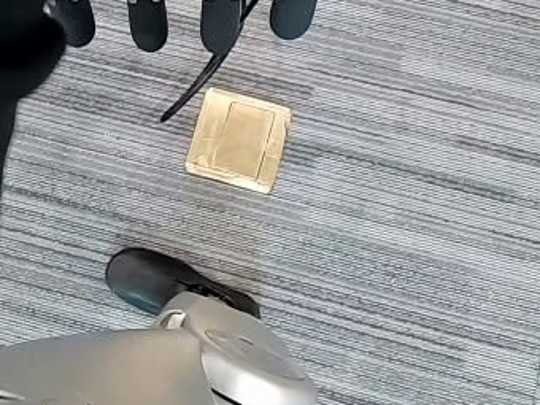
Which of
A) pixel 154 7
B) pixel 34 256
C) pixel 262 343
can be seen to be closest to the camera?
pixel 154 7

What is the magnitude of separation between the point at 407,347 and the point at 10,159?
509 millimetres

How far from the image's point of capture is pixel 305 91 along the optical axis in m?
0.616

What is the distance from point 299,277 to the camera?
609mm

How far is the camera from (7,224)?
1.798ft

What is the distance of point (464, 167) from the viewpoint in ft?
2.111

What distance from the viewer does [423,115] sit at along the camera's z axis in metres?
0.638

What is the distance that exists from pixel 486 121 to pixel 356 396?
35.6 cm

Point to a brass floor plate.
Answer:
(237, 142)

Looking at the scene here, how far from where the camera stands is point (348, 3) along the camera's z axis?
2.061ft

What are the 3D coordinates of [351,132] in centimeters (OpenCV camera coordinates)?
(9.6, -8.5, 62.3)

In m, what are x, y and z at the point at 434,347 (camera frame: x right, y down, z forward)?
(0.182, 0.163, 0.635)

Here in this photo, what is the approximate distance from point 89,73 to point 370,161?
352 mm

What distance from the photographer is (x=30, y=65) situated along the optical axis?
2.05 inches

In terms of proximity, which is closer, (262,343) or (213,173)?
(262,343)

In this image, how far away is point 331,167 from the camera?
61.8 centimetres

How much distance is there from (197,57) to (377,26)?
0.731 feet

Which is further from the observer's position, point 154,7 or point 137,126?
point 137,126
